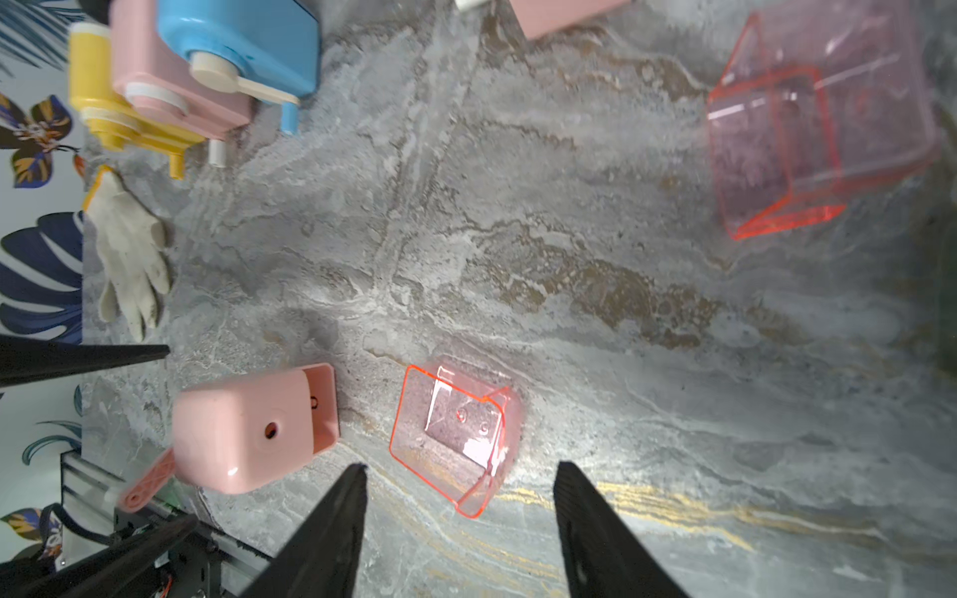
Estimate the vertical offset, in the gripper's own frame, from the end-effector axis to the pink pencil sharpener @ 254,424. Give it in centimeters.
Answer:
down 4.9 cm
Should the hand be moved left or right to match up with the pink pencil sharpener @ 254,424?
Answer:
left
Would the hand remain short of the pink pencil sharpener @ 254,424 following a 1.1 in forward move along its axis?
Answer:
yes
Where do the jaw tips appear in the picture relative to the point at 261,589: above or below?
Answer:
above
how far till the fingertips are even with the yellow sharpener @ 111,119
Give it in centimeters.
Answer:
23.2 cm
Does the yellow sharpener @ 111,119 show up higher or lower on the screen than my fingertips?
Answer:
higher
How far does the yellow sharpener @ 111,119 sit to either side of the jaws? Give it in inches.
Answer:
left 11.2 in
